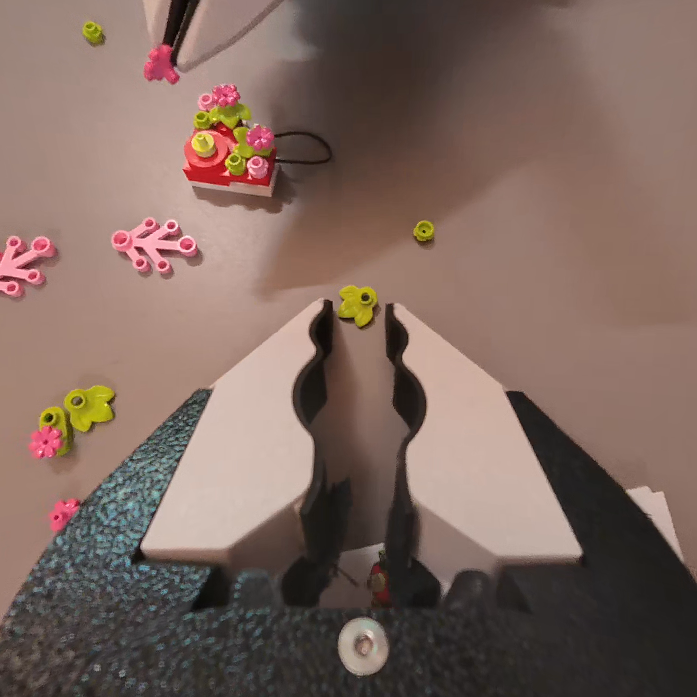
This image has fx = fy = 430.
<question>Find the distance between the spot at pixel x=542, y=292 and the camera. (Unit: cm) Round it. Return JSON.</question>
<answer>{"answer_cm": 16}</answer>
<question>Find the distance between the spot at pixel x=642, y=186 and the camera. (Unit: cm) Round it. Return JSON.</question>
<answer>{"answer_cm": 17}</answer>
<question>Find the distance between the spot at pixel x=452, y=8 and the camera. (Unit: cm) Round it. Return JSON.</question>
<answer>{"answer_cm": 19}</answer>
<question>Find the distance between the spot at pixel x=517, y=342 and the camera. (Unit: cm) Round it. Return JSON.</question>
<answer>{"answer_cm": 15}</answer>
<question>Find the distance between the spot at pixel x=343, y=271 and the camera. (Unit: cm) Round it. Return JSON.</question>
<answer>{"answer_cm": 16}</answer>
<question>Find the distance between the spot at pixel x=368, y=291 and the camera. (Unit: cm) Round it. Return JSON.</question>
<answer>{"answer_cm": 15}</answer>
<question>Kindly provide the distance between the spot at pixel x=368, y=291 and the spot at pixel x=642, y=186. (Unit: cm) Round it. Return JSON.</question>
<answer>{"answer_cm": 12}</answer>
